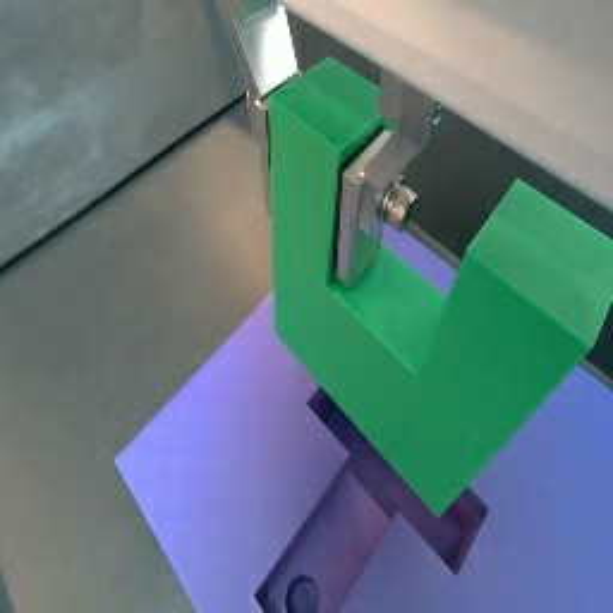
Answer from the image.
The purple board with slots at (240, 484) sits 21 cm from the camera.
